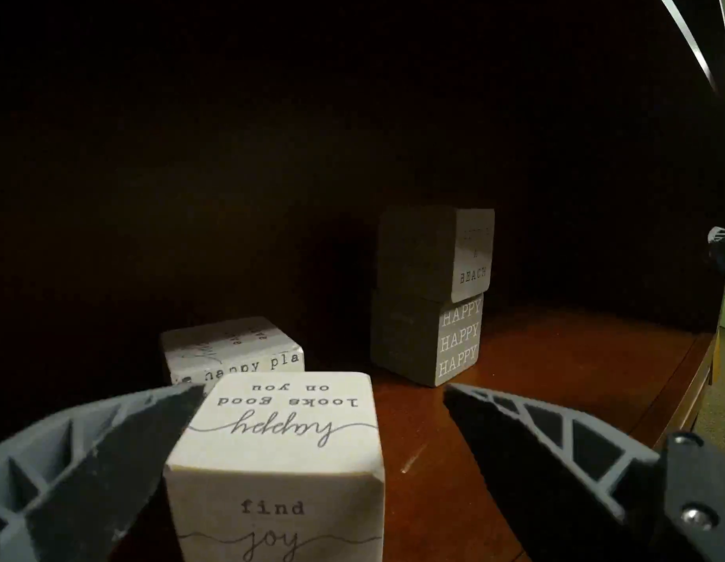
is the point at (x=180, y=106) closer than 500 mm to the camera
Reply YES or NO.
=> YES
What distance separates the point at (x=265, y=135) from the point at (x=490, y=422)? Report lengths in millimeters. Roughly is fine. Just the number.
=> 328
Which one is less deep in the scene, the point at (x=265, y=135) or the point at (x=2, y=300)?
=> point at (x=2, y=300)
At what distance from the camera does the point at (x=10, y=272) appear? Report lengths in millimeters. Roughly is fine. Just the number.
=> 233
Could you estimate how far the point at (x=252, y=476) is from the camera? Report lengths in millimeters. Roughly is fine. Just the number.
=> 119
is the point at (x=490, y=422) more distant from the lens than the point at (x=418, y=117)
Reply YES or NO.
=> NO
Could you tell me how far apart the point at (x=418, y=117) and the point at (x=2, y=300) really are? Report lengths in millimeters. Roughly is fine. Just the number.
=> 457
